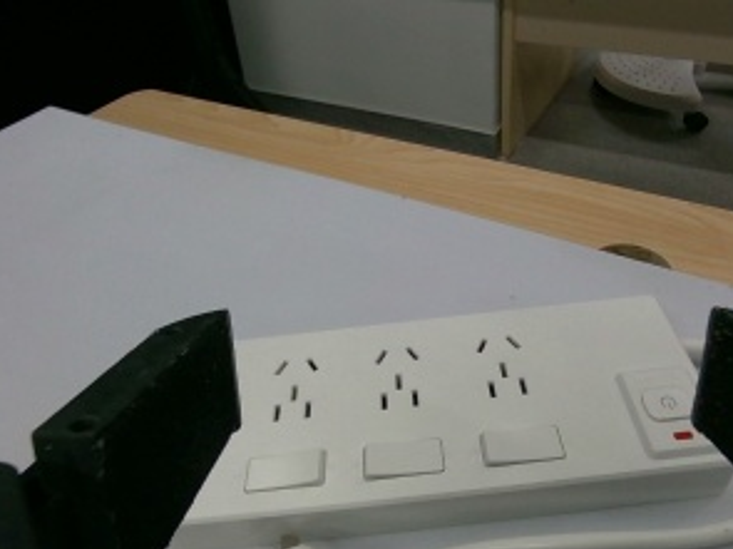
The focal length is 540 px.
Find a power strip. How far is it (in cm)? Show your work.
Position in the image: (490, 416)
Edge pixels: (431, 322), (453, 522)
Size in the image = √((453 − 431)² + (522 − 322)²) = 201 px
Actual size ≈ 8.5 cm
Distance from the camera = focal length × actual size / size in the image = 540 × 8.5 / 201 = 22.8 cm
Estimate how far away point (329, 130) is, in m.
0.486
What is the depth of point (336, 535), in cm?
20.2
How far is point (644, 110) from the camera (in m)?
1.664
